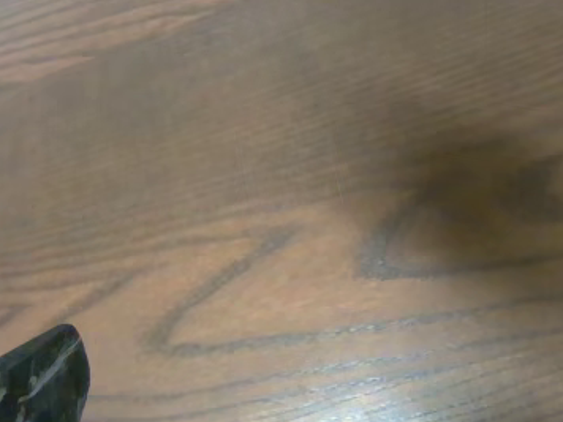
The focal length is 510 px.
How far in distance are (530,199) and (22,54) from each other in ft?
1.33

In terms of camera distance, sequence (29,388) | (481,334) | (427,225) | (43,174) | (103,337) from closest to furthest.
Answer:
(29,388) → (481,334) → (427,225) → (103,337) → (43,174)

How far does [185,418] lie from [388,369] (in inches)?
4.77

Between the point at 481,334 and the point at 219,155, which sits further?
the point at 219,155

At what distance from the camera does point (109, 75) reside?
0.40 metres

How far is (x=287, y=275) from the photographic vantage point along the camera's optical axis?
0.31 meters

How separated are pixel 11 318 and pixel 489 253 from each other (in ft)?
1.03

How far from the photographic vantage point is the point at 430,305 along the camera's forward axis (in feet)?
0.90

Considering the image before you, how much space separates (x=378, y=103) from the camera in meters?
0.32

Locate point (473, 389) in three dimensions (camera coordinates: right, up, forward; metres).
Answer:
(0.099, -0.091, 0.258)

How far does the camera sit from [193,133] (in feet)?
1.17

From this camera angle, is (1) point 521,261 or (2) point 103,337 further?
(2) point 103,337

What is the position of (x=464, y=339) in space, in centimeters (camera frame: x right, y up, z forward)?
(9.7, -6.7, 26.6)

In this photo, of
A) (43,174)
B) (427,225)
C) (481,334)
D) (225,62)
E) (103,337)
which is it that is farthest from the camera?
(43,174)

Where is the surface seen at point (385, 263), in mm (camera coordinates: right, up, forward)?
(60, -30, 290)

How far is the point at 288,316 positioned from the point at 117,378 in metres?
0.12

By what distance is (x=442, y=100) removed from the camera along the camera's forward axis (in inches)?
11.92

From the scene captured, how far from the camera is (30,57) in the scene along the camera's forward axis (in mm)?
432

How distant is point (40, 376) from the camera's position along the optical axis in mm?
88

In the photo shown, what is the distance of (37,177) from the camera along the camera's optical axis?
39.4 centimetres

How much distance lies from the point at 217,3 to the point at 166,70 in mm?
63

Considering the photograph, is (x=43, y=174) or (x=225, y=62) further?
(x=43, y=174)

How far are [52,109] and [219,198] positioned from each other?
0.548 ft
